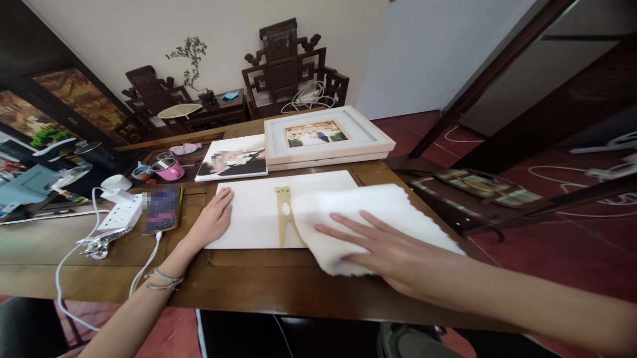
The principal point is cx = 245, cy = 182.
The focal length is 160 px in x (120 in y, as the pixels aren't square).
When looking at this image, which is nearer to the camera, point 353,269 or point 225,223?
point 353,269

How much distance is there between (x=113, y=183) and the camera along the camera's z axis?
54.9 cm

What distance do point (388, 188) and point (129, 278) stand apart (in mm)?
487

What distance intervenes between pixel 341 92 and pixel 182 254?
1223 mm

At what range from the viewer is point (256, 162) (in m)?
0.436

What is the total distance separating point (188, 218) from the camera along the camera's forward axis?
0.379 m

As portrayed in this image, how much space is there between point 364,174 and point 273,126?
12.11 inches

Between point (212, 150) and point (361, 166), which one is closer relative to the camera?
point (361, 166)

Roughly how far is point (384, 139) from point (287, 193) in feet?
0.822

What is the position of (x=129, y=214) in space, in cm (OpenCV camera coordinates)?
(-29.2, 10.7, 40.0)

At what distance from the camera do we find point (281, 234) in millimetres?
273

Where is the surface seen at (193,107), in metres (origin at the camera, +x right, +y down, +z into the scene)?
(-0.370, -0.715, 1.130)

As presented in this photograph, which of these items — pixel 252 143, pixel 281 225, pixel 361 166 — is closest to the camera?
pixel 281 225

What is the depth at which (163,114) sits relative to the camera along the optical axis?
3.474 ft

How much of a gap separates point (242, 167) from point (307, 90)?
1.269m

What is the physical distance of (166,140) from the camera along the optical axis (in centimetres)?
80.9

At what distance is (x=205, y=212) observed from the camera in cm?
30.7

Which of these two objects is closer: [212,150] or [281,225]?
[281,225]

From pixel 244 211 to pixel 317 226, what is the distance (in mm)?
138

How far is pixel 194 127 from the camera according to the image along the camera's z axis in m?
1.185

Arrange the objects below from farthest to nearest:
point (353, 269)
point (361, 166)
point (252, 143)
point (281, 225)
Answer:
1. point (252, 143)
2. point (361, 166)
3. point (281, 225)
4. point (353, 269)

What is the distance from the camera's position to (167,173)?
0.515 meters

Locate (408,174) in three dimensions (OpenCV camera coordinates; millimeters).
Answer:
(704, -50, 687)
